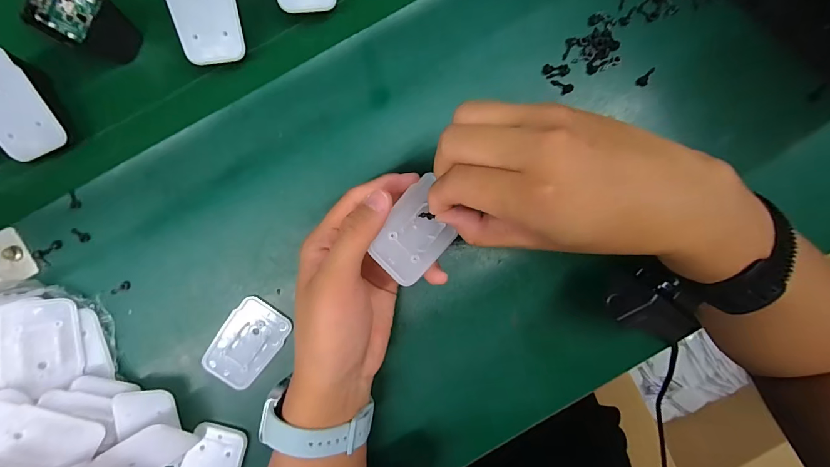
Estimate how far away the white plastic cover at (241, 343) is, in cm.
28.7
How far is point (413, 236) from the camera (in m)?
0.228
